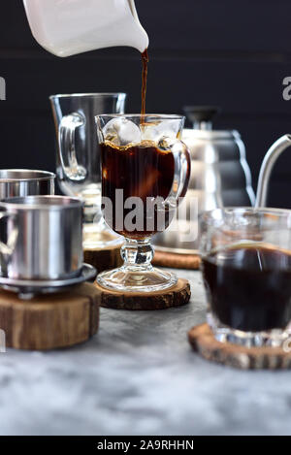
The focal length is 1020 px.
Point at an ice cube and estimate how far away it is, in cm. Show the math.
Position in the image: (121, 131)
Endpoints: (103, 128), (141, 135)
Size in the image = √((141 − 103)² + (135 − 128)²) = 39 px
True size ≈ 3.2 cm
Distance = focal length × true size ÷ size in the image = 1020 × 3.2 ÷ 39 = 83.7 cm
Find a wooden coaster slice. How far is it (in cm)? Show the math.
Position in the image: (145, 298)
Endpoints: (99, 301), (190, 294)
Size in the image = √((190 − 99)² + (301 − 294)²) = 91 px
True size ≈ 7.6 cm
Distance = focal length × true size ÷ size in the image = 1020 × 7.6 ÷ 91 = 85.2 cm
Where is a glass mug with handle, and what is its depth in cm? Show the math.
Position in the image: (141, 190)
Endpoints: (137, 289), (145, 114)
Size in the image = √((145 − 137)² + (289 − 114)²) = 175 px
True size ≈ 14.7 cm
Distance = focal length × true size ÷ size in the image = 1020 × 14.7 ÷ 175 = 85.7 cm
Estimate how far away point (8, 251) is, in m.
0.757
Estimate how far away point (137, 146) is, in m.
0.855
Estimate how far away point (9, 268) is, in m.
0.759
